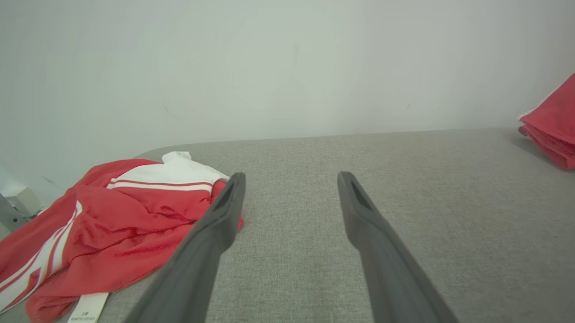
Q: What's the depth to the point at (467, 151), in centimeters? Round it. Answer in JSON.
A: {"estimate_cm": 33}
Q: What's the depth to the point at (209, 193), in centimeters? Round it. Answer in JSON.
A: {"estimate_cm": 25}
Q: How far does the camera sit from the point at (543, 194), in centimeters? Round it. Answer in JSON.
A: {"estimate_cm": 24}
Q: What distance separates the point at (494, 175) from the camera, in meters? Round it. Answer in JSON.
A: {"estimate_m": 0.28}
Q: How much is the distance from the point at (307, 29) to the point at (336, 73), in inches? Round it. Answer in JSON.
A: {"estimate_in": 4}
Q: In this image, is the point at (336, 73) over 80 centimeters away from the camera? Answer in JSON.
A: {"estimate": false}
